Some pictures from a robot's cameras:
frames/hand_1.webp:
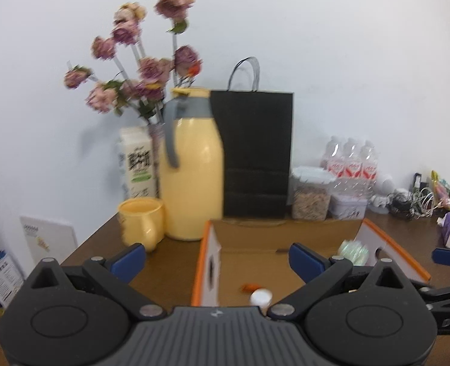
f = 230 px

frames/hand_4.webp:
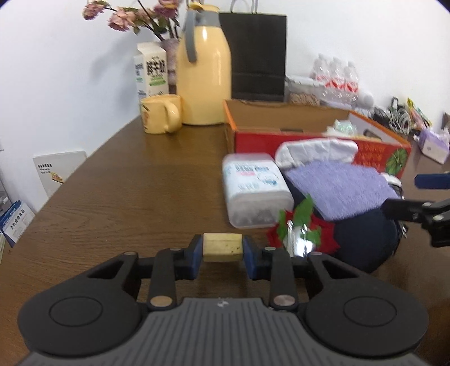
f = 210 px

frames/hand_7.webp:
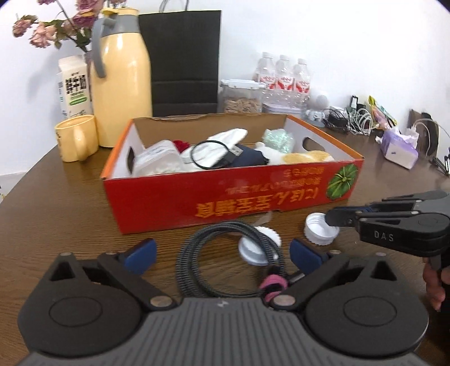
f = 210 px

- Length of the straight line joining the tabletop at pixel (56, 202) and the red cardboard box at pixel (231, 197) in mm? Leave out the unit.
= 259
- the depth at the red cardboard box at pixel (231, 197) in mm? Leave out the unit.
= 214
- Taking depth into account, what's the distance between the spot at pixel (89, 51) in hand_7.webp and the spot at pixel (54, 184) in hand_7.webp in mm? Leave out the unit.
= 371
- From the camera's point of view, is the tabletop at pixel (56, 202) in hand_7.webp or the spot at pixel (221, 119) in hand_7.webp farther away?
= spot at pixel (221, 119) in hand_7.webp
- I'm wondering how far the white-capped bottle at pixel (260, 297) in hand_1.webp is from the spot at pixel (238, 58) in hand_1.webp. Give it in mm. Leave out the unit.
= 613
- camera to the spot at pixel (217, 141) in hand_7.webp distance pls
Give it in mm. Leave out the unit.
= 262
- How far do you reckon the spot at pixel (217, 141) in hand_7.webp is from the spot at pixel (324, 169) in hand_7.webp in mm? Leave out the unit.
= 138
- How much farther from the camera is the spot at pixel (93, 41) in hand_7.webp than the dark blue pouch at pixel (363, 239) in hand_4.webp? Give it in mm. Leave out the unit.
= 106
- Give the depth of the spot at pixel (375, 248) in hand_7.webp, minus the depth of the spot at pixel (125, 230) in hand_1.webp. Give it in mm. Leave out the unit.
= -214
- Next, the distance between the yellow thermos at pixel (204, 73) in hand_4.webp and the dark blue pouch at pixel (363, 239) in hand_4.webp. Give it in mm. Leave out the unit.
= 444
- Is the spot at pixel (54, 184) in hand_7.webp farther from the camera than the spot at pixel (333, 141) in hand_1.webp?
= no
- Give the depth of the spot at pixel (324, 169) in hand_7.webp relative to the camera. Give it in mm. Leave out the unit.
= 230
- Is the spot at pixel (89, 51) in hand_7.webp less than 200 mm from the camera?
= no
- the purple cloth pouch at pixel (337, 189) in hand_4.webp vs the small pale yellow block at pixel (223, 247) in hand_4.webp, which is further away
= purple cloth pouch
